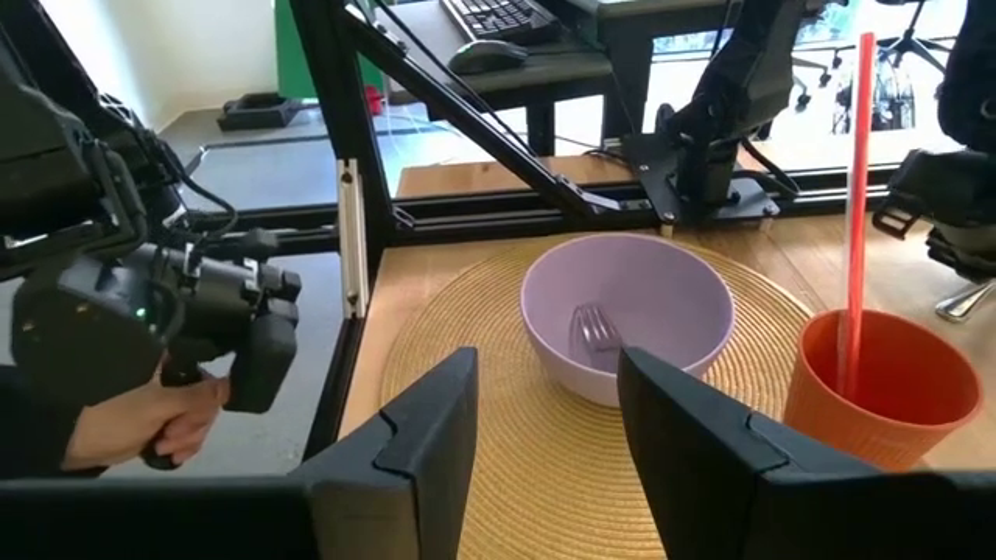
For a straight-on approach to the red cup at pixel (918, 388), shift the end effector 8.5in to the right and 3.8in down.
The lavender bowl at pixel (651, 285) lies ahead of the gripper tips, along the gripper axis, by 11.3in.
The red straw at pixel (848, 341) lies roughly 10.1in from the fingertips.
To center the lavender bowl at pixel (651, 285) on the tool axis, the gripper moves 4.2in to the right and 3.6in down.
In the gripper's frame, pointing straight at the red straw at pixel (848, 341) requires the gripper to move down.
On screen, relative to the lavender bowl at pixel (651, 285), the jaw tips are lower.
